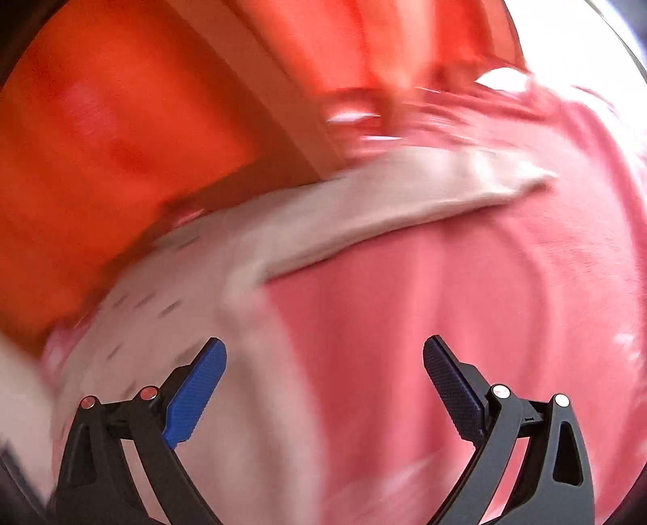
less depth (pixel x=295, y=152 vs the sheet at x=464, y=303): the sheet at x=464, y=303
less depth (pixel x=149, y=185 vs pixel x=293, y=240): pixel x=293, y=240
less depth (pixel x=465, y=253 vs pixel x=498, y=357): pixel x=498, y=357
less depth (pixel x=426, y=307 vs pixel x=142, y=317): pixel x=426, y=307
